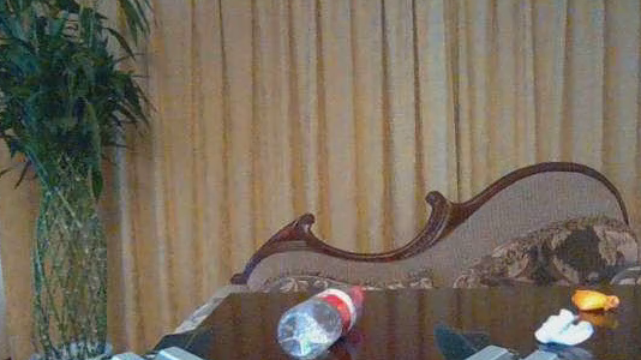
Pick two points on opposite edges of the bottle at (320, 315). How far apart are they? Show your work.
Actual size ≈ 6.2 cm
Edges: (311, 298), (335, 342)
Size in pixels = √((335 - 311)² + (342 - 298)²) = 50 px
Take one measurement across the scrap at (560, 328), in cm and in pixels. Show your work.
Actual size ≈ 4.4 cm
Edges: (549, 317), (576, 344)
Size in pixels = √((576 - 549)² + (344 - 317)²) = 38 px
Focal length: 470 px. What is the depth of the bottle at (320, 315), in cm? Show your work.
Depth = focal length × actual size / size in pixels = 470 × 6.2 / 50 = 58.3 cm
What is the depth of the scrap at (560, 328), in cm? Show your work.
Depth = focal length × actual size / size in pixels = 470 × 4.4 / 38 = 54.4 cm
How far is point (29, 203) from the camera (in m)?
2.673
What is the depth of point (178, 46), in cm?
258.9
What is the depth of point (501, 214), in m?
1.999
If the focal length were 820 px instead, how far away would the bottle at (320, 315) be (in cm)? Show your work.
Depth = focal length × actual size / size in pixels = 820 × 6.2 / 50 = 101.7 cm
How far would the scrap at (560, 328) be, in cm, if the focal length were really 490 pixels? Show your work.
Depth = focal length × actual size / size in pixels = 490 × 4.4 / 38 = 56.7 cm
